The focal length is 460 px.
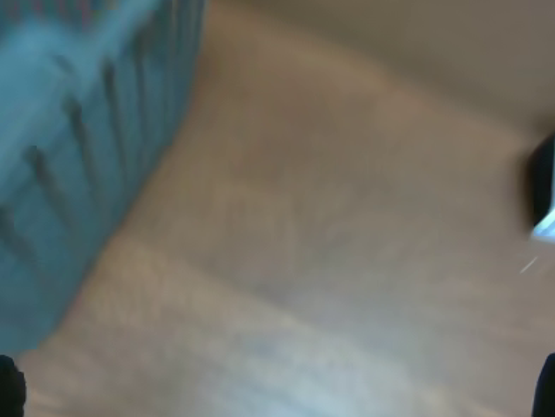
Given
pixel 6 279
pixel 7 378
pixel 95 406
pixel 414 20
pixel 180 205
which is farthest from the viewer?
pixel 414 20

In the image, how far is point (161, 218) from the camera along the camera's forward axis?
48.0cm

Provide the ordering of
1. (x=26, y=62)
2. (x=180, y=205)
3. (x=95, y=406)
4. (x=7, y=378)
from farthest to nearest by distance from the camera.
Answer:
(x=26, y=62) → (x=180, y=205) → (x=95, y=406) → (x=7, y=378)

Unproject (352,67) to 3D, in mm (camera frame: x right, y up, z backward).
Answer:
(101, 191, -630)

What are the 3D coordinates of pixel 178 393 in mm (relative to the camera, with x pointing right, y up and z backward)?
(-89, -166, -403)

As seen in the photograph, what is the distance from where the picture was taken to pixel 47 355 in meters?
0.399

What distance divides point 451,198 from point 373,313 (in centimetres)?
18.2

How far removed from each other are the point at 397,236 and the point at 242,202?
0.178 m

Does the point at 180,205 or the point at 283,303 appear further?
the point at 180,205

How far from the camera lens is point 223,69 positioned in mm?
591

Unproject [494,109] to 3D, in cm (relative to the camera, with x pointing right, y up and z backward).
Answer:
(29.6, 13.4, -63.4)

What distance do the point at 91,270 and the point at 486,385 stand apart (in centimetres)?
40.6

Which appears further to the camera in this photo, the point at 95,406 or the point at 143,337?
the point at 143,337

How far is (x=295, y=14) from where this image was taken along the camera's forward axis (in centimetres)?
66.1

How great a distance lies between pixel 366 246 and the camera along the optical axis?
1.658ft

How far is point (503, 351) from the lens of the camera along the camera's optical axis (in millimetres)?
86

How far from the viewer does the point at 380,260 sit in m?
0.500

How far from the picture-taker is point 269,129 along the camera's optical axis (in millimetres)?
558

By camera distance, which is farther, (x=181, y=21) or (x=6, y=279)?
(x=181, y=21)

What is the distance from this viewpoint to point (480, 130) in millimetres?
614

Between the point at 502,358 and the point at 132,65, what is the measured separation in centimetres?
25.4

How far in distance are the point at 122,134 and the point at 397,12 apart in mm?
422

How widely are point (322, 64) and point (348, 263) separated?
11.23 inches
